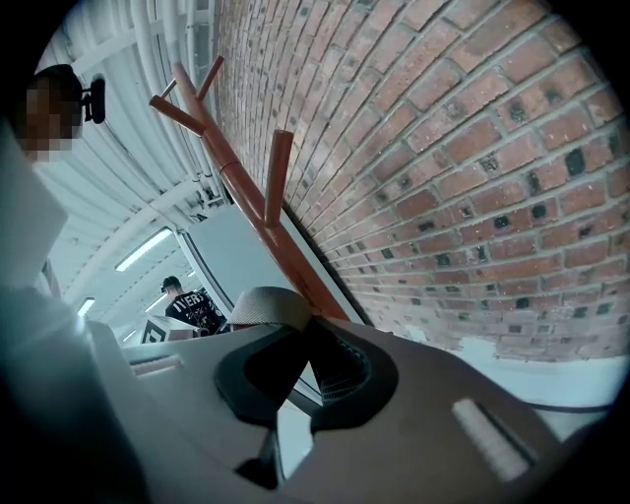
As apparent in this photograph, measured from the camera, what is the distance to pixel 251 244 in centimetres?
69.6

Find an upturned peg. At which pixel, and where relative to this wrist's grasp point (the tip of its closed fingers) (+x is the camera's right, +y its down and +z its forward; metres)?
(279, 166), offset (-0.028, -0.130, 0.021)

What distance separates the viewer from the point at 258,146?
719mm

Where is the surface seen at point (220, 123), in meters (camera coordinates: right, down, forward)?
(-0.833, -1.099, 0.938)

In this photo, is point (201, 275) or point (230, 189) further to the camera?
point (201, 275)

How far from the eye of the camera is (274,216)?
0.148m

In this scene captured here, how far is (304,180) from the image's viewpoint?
60.8cm

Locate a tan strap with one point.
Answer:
(265, 302)

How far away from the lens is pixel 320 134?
1.309 ft

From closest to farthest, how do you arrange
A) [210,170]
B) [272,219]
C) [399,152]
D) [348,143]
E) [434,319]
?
[272,219]
[399,152]
[348,143]
[434,319]
[210,170]

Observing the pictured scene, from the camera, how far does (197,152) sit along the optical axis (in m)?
1.116

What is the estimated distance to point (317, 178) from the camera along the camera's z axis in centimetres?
54.3

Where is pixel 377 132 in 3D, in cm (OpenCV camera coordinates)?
(14.5, -27.2, 28.1)

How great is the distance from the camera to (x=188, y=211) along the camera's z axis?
228.7 centimetres

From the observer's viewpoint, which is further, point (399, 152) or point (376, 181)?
point (376, 181)

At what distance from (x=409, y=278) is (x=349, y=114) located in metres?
0.534

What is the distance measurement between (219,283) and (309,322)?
2.217 ft

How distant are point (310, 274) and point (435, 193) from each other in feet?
1.077

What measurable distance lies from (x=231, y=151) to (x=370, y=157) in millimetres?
328
